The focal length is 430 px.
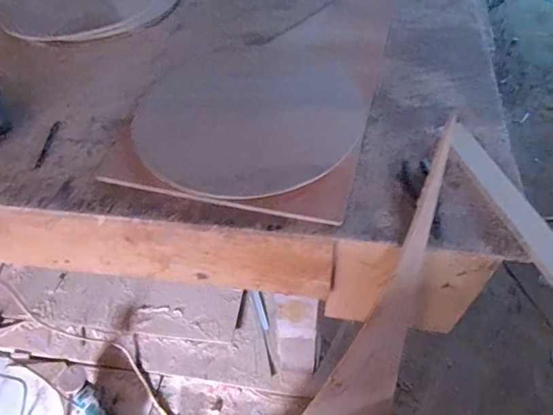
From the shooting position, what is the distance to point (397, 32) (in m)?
1.143

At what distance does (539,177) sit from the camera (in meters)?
1.873

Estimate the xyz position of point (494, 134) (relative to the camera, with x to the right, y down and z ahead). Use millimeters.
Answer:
(435, -146, 862)

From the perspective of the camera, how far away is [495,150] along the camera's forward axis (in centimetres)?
84.6

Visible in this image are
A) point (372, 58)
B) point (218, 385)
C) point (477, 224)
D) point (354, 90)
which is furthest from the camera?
point (218, 385)

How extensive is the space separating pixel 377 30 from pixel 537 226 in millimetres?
680

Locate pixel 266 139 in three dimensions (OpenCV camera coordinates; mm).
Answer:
(-20, -141, 893)

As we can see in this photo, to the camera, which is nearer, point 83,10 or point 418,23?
point 418,23

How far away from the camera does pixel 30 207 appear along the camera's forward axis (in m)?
0.858

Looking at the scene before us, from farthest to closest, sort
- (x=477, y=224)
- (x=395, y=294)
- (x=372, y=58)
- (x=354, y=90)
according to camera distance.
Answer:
(x=372, y=58), (x=354, y=90), (x=395, y=294), (x=477, y=224)

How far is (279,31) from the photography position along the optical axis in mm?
1154

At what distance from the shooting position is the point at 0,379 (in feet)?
4.804

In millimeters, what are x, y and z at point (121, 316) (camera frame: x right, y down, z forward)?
(-561, 396, 1570)

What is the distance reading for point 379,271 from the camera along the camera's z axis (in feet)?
2.702

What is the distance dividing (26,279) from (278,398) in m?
1.076

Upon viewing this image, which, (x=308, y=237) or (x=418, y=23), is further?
(x=418, y=23)

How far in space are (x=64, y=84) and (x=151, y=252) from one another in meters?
0.556

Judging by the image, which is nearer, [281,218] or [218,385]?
[281,218]

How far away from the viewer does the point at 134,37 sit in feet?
3.807

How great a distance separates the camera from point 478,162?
81.4 centimetres

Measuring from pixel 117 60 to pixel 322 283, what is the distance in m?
0.782

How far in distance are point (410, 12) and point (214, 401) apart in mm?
1315

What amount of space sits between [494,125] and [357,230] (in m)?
0.384
